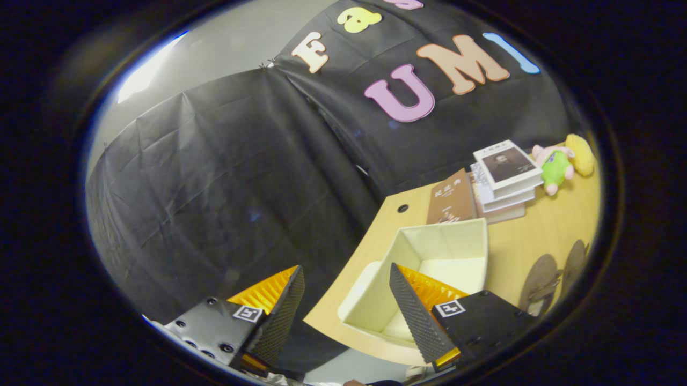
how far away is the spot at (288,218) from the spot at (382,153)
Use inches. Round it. approx. 26 inches
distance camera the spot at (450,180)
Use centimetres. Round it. approx. 58 centimetres
